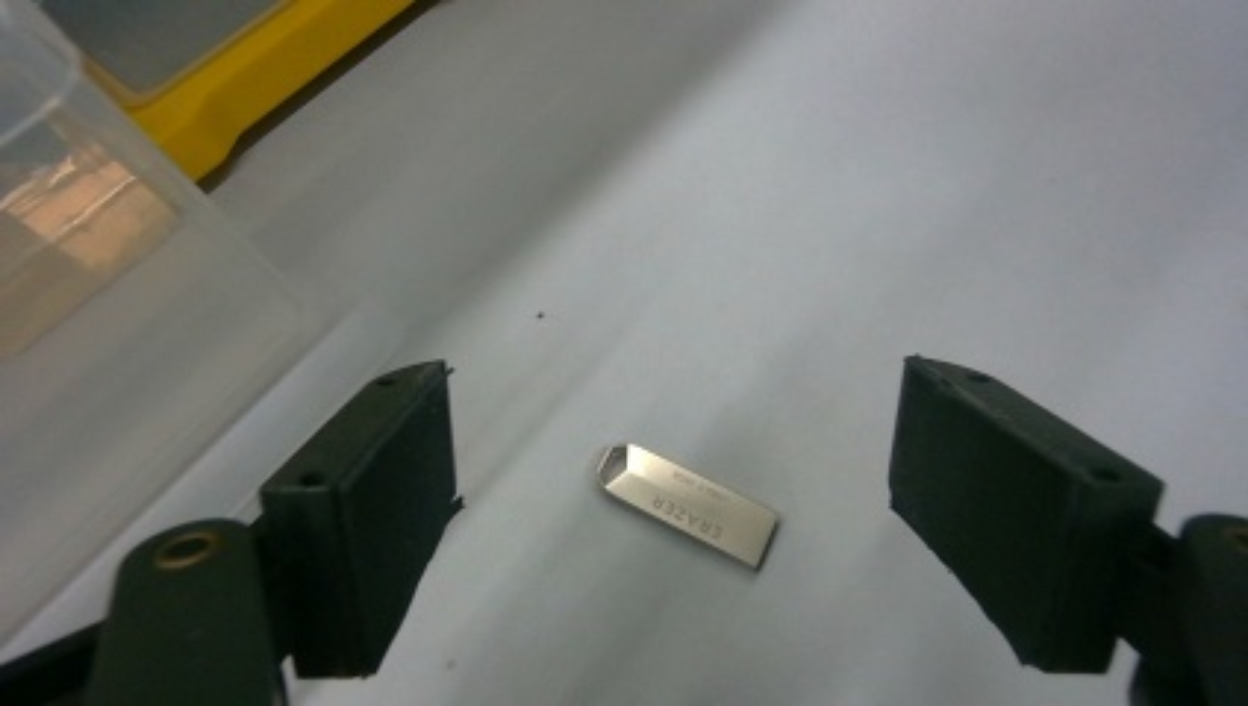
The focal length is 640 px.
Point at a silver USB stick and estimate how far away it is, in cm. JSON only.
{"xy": [687, 504], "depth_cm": 13.0}
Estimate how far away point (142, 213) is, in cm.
16.6
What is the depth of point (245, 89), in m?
0.17
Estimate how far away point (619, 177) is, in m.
0.17
